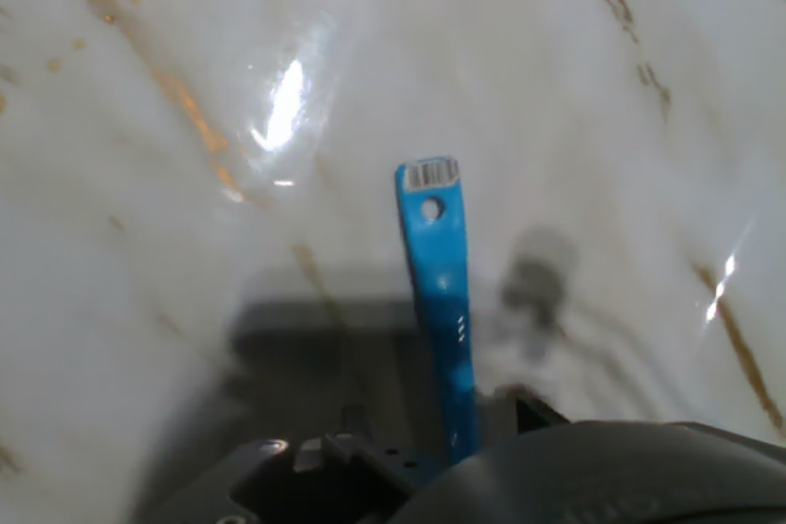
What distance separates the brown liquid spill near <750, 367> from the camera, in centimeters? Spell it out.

twenty-nine centimetres

